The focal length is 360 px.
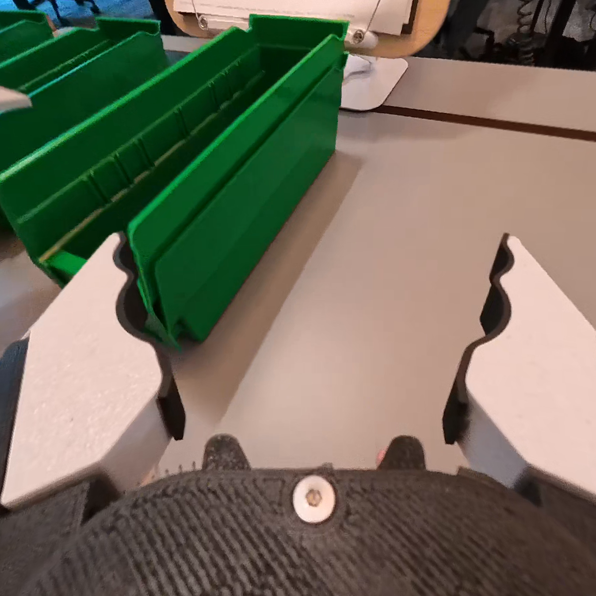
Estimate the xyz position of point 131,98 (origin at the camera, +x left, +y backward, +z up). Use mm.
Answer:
(117, -239, 142)

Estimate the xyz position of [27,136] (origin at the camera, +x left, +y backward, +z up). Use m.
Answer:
(0.253, -0.327, 0.154)

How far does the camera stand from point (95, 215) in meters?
0.250

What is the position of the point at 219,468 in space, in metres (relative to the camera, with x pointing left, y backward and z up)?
(0.012, -0.061, -0.026)

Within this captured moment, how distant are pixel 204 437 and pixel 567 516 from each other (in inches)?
8.60

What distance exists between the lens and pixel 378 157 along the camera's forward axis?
377 millimetres

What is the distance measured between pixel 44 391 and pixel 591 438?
0.099 metres

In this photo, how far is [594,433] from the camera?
0.063 m

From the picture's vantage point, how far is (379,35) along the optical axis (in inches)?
12.99

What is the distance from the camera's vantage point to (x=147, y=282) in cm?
19.0

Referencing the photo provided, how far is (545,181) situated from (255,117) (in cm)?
29.4

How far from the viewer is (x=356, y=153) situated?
38.6 centimetres

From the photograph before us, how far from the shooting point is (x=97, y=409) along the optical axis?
7.0 centimetres

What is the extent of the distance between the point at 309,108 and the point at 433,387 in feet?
0.781

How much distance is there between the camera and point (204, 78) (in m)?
0.290

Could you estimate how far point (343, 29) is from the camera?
28.8cm
